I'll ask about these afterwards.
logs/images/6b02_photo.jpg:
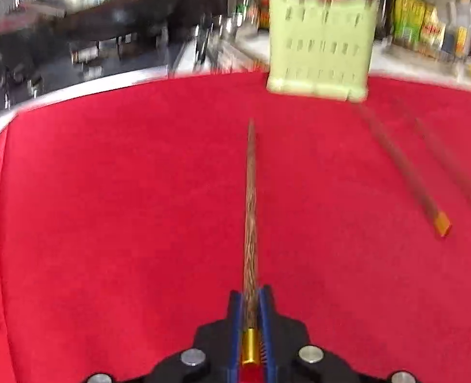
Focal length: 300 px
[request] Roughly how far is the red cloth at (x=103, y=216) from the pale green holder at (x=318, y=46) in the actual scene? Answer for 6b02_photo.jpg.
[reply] ~12.5 inches
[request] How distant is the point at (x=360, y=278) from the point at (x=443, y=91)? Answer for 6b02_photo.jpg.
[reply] ~18.7 inches
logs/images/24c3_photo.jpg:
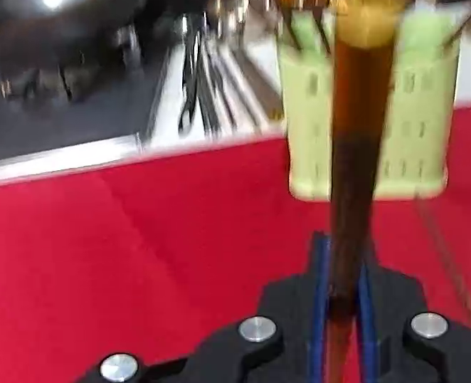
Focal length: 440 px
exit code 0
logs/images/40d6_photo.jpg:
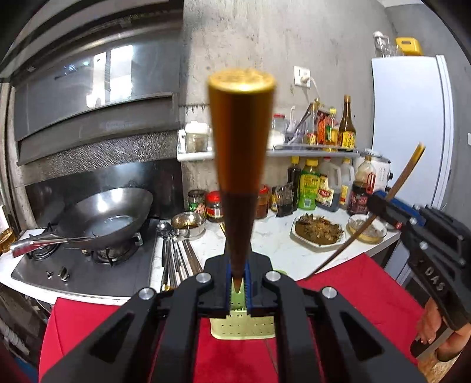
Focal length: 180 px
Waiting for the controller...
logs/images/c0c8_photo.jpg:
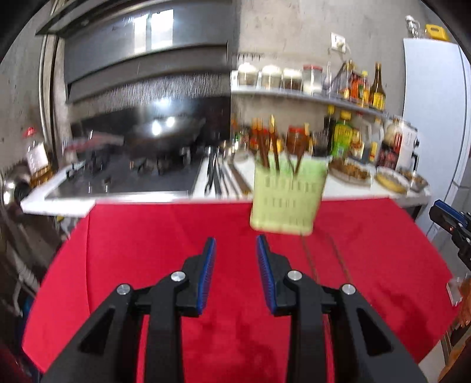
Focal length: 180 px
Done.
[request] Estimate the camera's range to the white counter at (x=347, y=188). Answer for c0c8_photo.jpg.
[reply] ~21.3 inches
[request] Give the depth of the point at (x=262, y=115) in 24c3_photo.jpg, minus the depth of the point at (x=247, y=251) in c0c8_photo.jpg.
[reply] 6.9 inches
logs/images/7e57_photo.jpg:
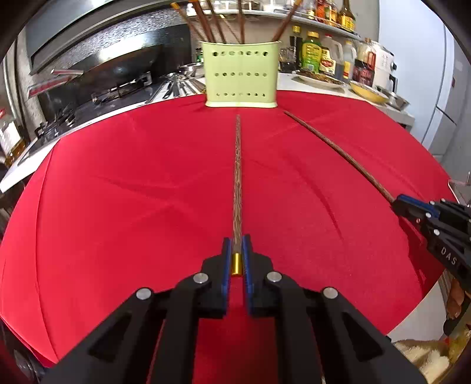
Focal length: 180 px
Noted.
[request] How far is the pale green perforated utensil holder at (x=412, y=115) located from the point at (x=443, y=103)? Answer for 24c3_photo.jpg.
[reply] ~1.0 inches
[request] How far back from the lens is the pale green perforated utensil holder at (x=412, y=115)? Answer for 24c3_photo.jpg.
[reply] ~12.2 inches
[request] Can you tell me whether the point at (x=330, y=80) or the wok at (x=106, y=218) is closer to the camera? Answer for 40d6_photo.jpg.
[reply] the wok at (x=106, y=218)
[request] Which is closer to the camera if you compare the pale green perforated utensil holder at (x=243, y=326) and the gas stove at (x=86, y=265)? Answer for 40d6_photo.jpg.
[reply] the pale green perforated utensil holder
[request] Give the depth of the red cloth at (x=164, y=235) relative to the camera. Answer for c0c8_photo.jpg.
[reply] ~13.9 inches
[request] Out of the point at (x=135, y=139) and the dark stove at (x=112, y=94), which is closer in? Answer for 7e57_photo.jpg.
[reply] the point at (x=135, y=139)
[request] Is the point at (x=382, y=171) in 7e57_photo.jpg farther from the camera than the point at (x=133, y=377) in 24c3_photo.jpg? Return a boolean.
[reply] true
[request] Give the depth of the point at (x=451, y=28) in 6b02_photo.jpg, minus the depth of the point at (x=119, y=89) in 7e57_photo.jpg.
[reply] 8.9 inches
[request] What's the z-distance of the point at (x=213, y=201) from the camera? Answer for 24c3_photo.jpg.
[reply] ~15.7 inches
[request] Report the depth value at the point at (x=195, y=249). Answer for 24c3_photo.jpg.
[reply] ~14.1 inches
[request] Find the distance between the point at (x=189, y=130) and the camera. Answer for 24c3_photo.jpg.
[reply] ~19.8 inches
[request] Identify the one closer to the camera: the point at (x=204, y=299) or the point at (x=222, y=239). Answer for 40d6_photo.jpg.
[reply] the point at (x=204, y=299)
